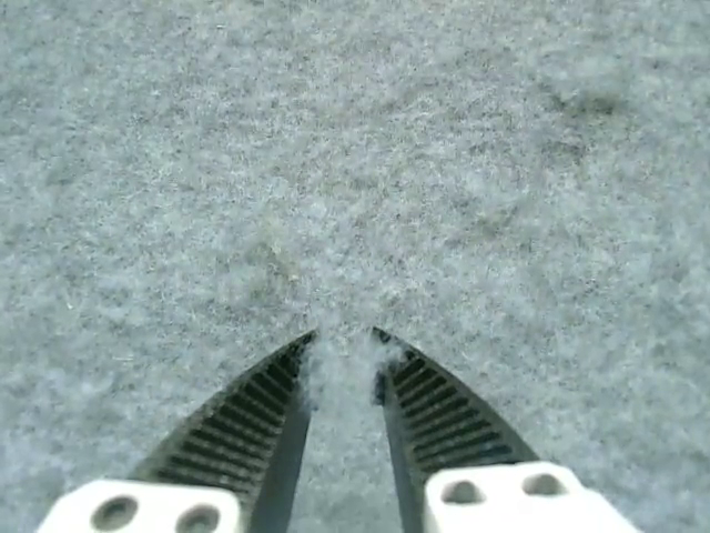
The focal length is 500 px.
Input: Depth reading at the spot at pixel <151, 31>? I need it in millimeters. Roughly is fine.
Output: 201
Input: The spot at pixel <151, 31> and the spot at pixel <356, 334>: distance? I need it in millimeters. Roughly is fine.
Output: 147
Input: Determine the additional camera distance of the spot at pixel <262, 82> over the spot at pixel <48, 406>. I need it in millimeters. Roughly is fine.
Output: 37
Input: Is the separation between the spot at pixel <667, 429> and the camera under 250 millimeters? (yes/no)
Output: Yes.
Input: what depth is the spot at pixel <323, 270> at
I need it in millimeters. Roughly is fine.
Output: 168
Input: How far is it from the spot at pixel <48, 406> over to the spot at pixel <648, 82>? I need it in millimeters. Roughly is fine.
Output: 237
